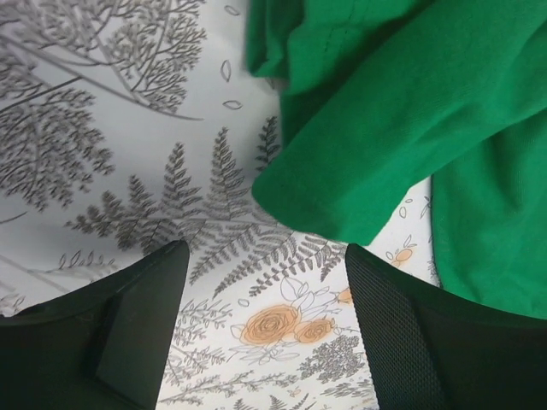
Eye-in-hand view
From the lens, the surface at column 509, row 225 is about 198 mm away.
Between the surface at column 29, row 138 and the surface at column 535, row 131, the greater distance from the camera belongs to the surface at column 535, row 131.
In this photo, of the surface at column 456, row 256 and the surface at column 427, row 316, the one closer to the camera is the surface at column 427, row 316.
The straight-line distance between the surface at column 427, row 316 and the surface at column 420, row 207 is 137 mm.
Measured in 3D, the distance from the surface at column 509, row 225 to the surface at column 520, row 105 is 120 mm.
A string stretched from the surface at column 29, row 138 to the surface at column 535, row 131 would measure 203 mm.
